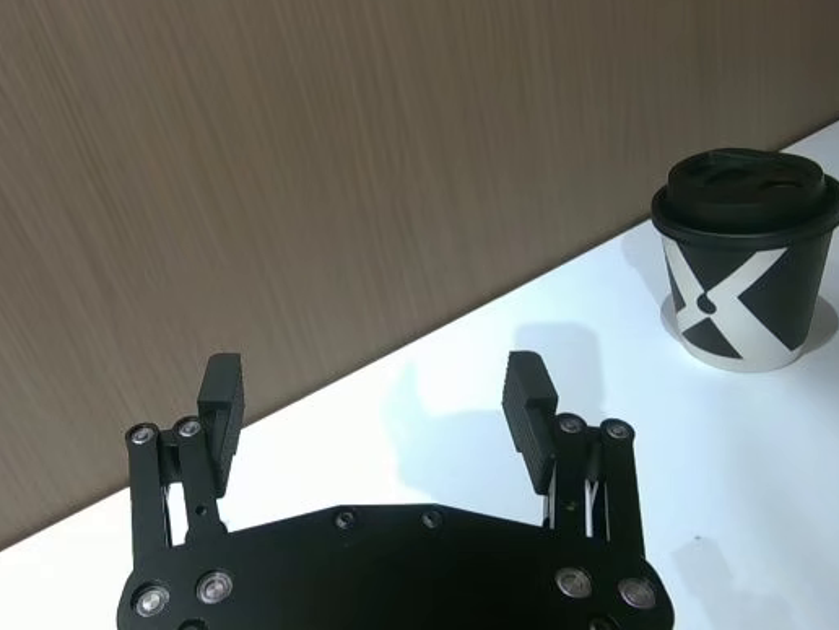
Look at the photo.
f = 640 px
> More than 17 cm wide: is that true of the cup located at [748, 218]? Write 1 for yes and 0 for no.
0
